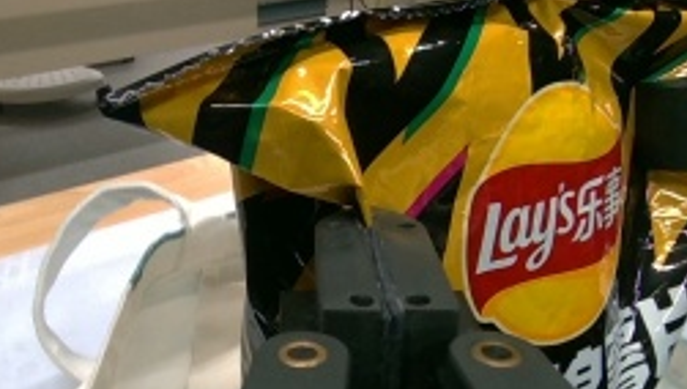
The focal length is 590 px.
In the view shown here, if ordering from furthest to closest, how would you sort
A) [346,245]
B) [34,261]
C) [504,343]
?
1. [34,261]
2. [346,245]
3. [504,343]

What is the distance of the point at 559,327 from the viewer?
14.1 centimetres

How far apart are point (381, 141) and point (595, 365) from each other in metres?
0.09

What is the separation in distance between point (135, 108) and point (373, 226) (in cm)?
4.4

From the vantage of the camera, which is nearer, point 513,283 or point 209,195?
point 513,283

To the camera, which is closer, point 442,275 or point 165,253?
point 442,275

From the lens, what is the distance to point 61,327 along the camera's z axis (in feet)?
1.13

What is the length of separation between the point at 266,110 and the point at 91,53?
4.751 ft

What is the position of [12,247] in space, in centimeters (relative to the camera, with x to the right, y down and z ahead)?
(-24.1, 3.9, 41.4)

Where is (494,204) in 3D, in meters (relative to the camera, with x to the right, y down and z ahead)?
(0.031, 0.002, 0.126)

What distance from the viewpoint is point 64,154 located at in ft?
5.32

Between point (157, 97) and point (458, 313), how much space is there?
57 mm

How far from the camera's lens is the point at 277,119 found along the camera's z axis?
0.10 m

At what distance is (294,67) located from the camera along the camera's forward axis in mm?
103

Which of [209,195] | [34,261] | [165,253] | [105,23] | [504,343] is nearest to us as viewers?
[504,343]

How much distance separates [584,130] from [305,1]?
157.6 centimetres

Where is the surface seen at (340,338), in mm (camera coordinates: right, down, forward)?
(0, 19, 78)

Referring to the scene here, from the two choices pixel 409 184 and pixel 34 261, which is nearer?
pixel 409 184

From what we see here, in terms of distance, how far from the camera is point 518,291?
13.3 centimetres

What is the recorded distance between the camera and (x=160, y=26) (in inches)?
56.64

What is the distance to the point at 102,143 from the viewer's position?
5.543 ft

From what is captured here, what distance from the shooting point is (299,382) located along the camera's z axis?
0.212ft

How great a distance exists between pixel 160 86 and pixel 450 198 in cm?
6.1
